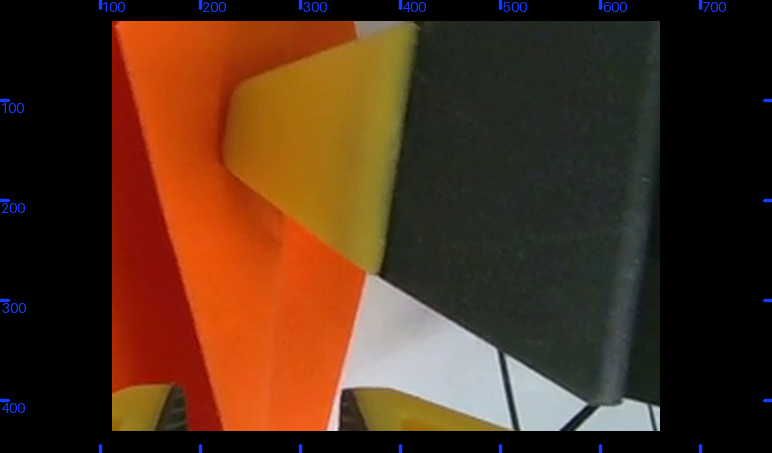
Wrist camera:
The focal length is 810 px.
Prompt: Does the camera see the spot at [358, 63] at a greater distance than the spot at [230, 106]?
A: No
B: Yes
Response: A

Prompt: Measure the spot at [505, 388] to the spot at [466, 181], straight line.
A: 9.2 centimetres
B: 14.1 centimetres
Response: B

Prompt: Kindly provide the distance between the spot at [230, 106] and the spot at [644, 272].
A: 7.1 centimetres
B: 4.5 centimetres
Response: A

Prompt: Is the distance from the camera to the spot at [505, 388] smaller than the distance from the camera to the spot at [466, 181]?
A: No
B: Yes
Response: A

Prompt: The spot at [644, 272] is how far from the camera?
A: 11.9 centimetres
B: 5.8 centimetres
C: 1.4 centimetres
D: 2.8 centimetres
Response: A

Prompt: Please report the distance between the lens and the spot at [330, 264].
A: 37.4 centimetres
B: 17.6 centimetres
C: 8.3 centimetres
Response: B

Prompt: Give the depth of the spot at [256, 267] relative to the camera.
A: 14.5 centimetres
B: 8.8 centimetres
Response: A

